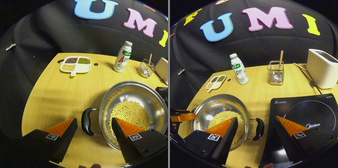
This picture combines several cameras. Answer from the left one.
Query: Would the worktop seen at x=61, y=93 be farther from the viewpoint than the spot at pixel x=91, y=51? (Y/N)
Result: N.
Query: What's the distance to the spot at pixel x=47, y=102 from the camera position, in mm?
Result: Looks like 246 mm.
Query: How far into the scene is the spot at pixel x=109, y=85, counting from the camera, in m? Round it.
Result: About 0.31 m from the camera.
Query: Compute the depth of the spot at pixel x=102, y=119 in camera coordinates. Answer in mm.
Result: That's 154 mm.
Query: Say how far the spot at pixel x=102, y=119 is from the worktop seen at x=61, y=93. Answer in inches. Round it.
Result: Around 7 in.
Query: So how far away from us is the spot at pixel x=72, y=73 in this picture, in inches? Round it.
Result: It's 13 in away.
